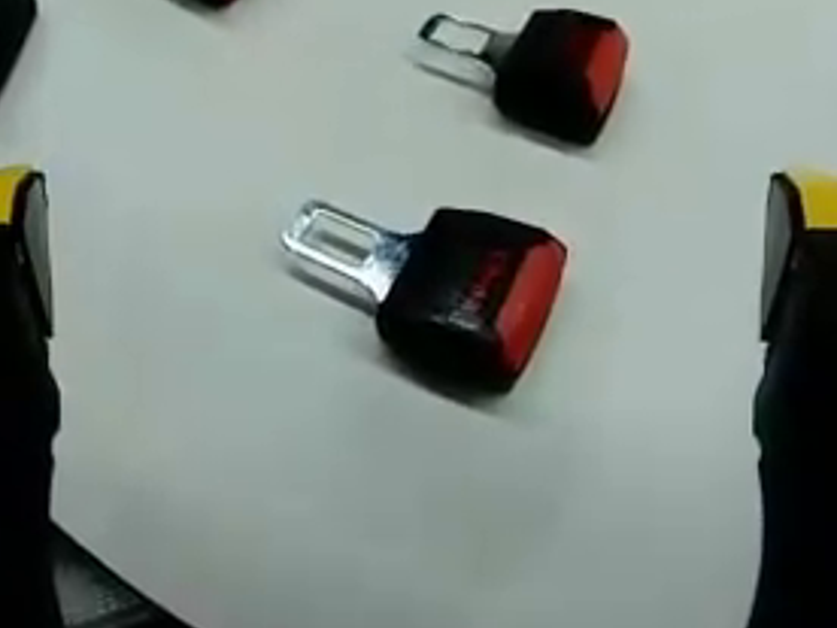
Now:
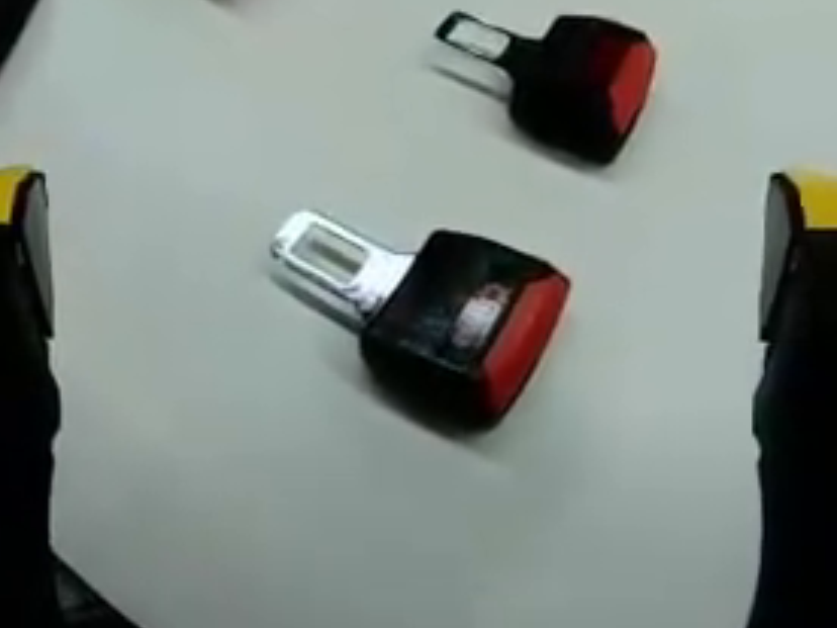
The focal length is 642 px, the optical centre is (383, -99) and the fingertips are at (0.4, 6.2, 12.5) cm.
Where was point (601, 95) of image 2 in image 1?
[579, 80]
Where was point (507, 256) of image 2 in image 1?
[508, 227]
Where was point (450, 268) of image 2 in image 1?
[455, 242]
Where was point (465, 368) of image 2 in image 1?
[478, 330]
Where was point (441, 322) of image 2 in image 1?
[452, 289]
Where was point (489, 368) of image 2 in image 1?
[501, 330]
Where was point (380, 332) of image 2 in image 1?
[394, 305]
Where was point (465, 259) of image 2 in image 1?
[468, 233]
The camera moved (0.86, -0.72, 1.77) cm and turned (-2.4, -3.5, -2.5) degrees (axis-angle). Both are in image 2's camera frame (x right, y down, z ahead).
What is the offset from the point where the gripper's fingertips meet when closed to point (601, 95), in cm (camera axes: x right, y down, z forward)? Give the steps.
In image 1: (579, 80)
Lens distortion: too large to triangulate
Depth by eye ≈ 21.3 cm
Right of the camera ≈ 7.8 cm
Down from the camera ≈ 6.9 cm
From the fingertips = (right, down, depth) - fingertips = (7.8, 6.9, 21.3) - (0.4, 6.2, 12.5) = (7.4, 0.7, 8.8) cm
Would closing now pinch that exact spot? no
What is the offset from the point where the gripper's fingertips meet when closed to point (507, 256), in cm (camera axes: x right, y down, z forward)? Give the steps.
In image 1: (508, 227)
Lens distortion: too large to triangulate
Depth by eye ≈ 16.4 cm
Right of the camera ≈ 3.6 cm
Down from the camera ≈ 10.3 cm
From the fingertips = (right, down, depth) - fingertips = (3.6, 10.3, 16.4) - (0.4, 6.2, 12.5) = (3.2, 4.1, 3.9) cm
Would closing now pinch that exact spot? no
